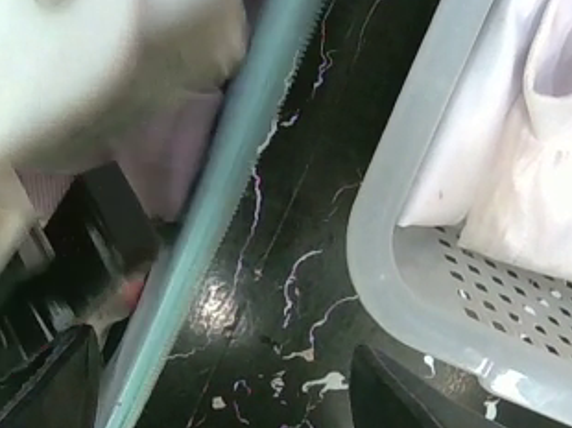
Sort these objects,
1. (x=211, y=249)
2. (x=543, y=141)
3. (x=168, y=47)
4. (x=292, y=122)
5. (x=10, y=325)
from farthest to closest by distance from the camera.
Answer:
(x=292, y=122), (x=543, y=141), (x=211, y=249), (x=10, y=325), (x=168, y=47)

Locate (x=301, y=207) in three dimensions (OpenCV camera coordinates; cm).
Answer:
(0.6, -0.3, 33.0)

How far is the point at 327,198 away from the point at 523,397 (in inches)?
5.07

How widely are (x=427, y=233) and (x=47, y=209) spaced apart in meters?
0.176

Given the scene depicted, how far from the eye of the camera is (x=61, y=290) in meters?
0.154

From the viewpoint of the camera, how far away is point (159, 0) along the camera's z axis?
9.6 centimetres

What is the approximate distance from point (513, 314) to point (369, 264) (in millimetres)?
71

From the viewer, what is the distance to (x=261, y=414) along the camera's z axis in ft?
1.135

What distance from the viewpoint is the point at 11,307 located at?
0.529 ft

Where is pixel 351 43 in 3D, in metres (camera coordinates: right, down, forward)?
(0.027, -0.073, 0.319)

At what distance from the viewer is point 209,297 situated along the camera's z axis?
13.16 inches

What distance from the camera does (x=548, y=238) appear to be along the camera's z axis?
0.959 feet

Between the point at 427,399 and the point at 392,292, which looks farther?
the point at 392,292

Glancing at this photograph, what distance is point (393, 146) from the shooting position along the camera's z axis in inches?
8.72

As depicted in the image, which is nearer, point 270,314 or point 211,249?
point 211,249

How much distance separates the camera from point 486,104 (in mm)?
243

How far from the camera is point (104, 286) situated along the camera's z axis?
0.143 meters

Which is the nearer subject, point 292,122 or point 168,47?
point 168,47

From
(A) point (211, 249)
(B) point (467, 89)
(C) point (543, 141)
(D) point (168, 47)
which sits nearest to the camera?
(D) point (168, 47)

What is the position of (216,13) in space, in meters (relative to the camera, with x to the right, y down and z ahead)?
(-0.010, -0.028, 0.104)

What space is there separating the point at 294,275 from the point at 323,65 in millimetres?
95

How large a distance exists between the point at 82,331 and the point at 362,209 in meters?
0.105

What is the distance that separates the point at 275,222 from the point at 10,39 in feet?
0.805
